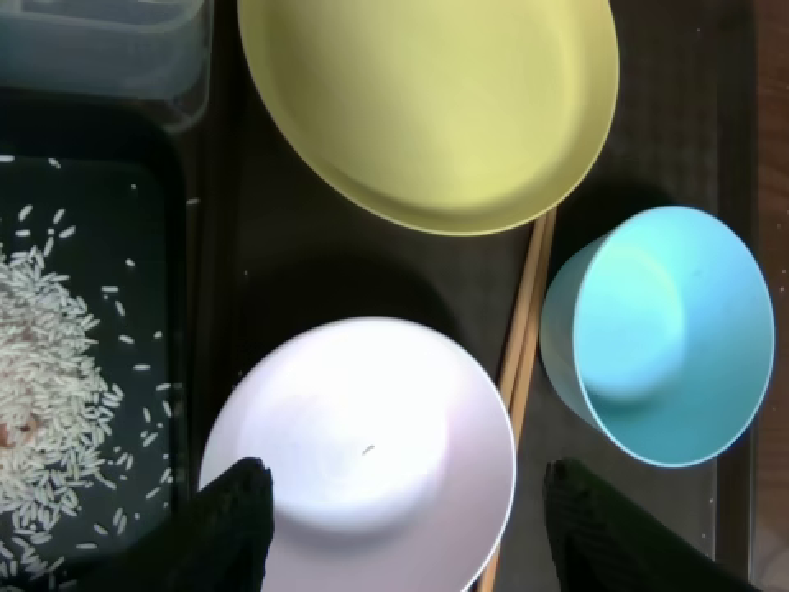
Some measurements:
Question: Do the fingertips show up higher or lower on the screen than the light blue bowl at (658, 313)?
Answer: Lower.

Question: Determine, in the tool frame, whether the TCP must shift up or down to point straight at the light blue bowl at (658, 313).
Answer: Down.

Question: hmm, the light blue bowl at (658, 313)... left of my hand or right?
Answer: Right.

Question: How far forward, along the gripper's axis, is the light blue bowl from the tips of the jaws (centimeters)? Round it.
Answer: 19 cm.

